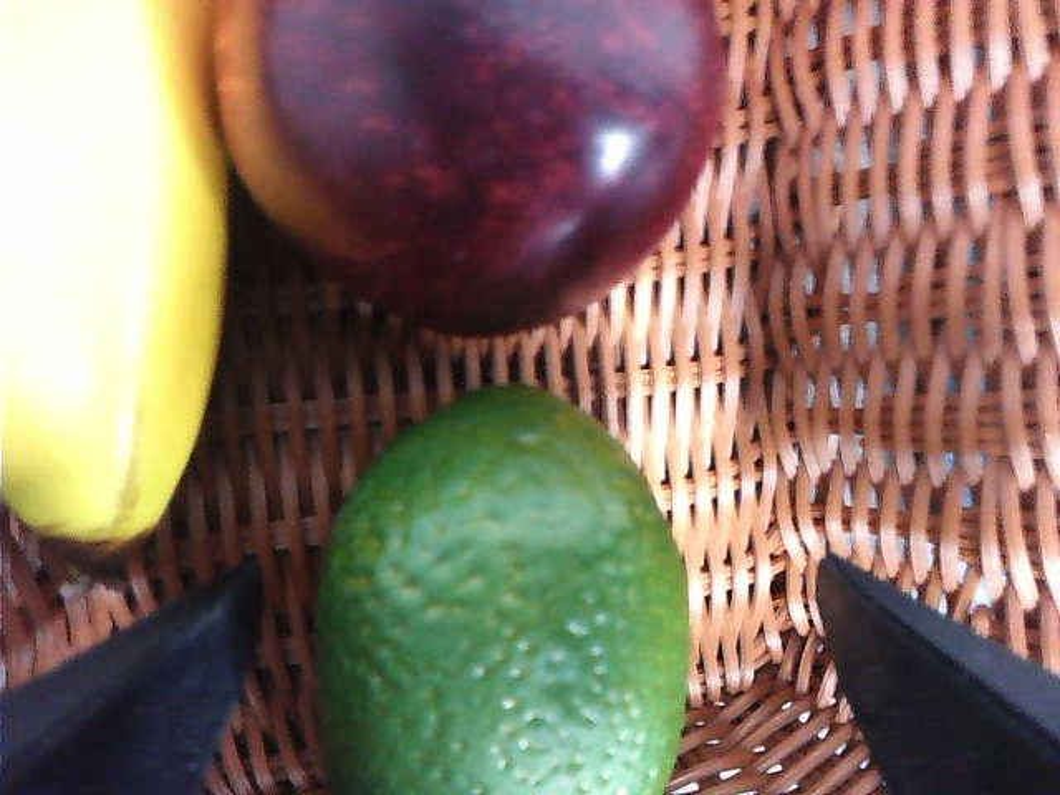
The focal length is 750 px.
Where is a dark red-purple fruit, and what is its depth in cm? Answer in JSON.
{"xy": [481, 149], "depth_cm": 8.3}
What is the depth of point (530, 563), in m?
0.100
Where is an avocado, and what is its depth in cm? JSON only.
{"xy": [505, 605], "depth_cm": 9.8}
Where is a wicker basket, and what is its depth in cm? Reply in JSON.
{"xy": [862, 332], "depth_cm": 13.6}
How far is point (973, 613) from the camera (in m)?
0.128
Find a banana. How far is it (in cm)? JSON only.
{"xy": [100, 249], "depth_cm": 9.4}
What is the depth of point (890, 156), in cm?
12.7
